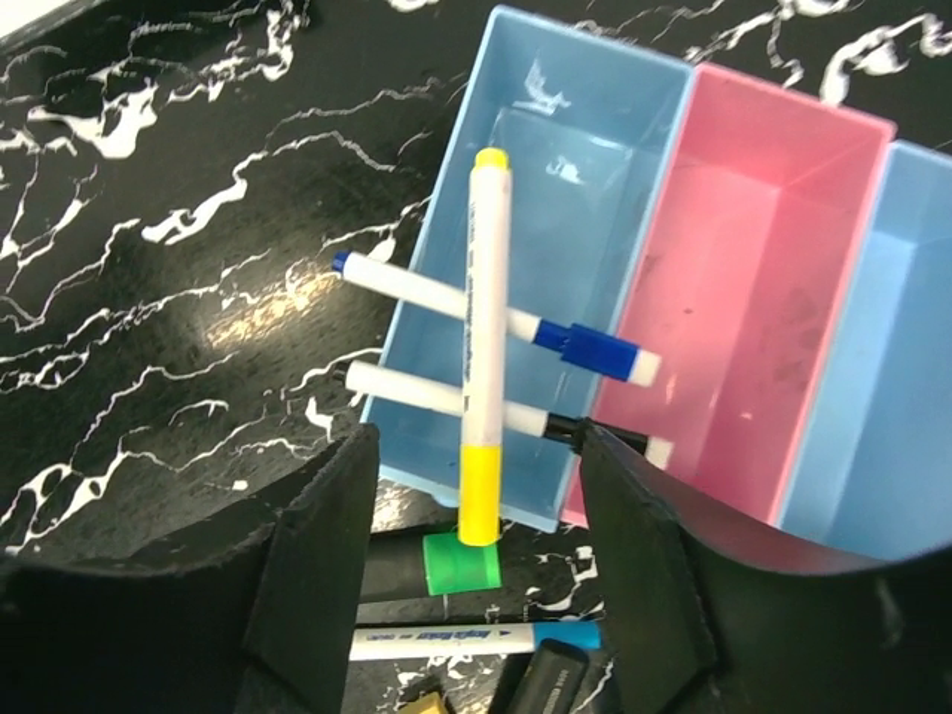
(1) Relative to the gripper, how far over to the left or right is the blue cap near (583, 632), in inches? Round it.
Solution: Right 2 in.
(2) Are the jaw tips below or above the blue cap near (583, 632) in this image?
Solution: Above.
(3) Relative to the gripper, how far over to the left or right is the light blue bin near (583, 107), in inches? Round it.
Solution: Right 2 in.
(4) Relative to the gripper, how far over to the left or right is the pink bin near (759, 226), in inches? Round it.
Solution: Right 5 in.
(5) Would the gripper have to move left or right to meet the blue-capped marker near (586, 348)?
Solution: Right.
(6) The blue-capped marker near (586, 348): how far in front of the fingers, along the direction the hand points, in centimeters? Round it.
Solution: 4 cm.
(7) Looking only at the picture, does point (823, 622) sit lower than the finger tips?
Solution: Yes.
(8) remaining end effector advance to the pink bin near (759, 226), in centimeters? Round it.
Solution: 14 cm.
